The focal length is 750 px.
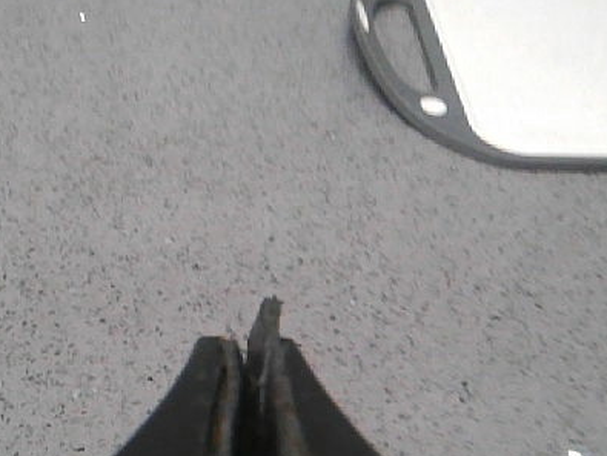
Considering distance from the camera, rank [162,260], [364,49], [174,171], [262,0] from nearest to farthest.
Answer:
[162,260] → [174,171] → [364,49] → [262,0]

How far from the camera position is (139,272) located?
0.34 metres

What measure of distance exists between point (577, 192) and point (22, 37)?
0.35 m

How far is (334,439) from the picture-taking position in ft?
0.29

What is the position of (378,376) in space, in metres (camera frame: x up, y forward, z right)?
(-0.061, 0.313, 0.031)

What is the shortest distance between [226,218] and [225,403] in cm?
27.4

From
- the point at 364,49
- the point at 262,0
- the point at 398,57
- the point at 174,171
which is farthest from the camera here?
the point at 262,0

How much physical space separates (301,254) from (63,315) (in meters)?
0.11

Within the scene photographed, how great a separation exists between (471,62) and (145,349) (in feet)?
0.95

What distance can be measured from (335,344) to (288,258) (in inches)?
2.10

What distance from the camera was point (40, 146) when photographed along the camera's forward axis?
0.40 metres

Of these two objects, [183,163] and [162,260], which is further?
[183,163]

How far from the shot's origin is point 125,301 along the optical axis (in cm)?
32.8

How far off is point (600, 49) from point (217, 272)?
0.32m

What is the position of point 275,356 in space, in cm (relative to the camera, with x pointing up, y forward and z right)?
(-1.9, 11.2, -0.4)

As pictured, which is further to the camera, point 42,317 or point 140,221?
point 140,221

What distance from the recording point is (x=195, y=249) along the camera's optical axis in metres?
0.35

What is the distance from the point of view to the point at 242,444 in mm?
111

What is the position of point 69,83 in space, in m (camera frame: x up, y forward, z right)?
(0.087, 0.445, -0.140)

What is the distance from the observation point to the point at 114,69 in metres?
0.46

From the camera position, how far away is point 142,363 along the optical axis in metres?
0.31

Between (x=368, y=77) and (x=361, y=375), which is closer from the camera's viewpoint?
(x=361, y=375)

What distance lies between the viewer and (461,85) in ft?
1.53
